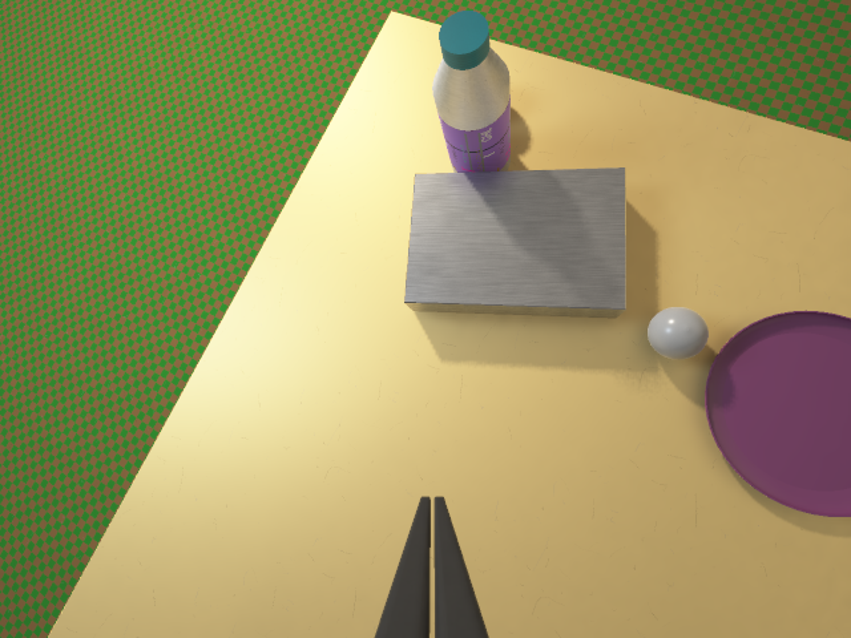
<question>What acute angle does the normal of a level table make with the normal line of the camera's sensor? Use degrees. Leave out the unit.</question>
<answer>15</answer>
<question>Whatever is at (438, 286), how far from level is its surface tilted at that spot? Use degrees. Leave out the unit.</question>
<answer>0</answer>
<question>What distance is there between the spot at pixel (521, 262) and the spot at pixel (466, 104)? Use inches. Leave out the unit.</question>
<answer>4.7</answer>
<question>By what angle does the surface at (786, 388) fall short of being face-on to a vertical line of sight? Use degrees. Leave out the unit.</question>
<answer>0</answer>
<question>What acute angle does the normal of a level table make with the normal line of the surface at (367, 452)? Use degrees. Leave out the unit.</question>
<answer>0</answer>
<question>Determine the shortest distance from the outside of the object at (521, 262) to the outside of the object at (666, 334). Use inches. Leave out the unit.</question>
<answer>0.8</answer>
